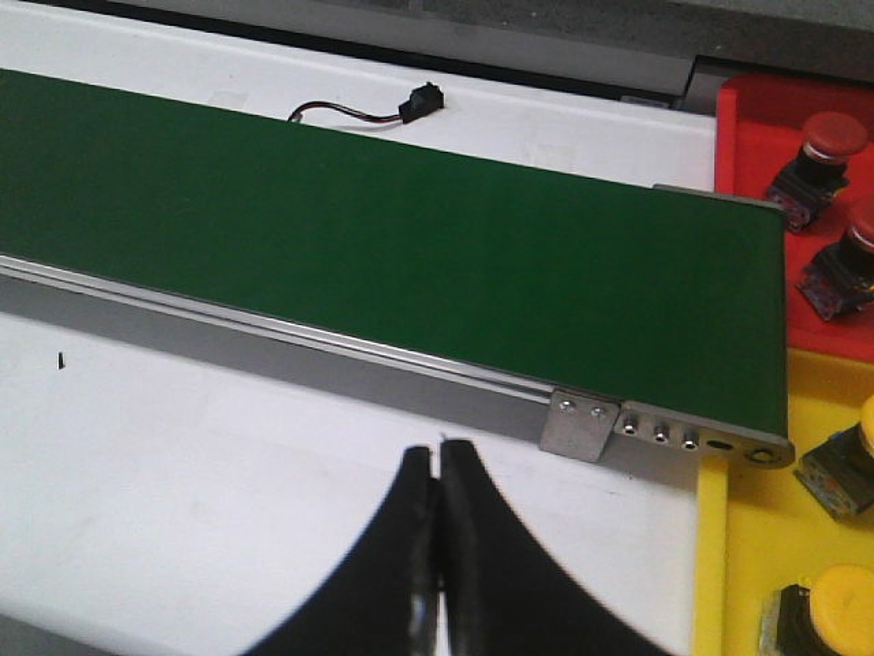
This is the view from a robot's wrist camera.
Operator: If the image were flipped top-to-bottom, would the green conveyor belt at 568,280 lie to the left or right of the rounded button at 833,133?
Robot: Left
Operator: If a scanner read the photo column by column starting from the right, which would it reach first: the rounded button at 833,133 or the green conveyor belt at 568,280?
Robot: The rounded button
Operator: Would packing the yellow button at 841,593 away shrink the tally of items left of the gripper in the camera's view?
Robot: No
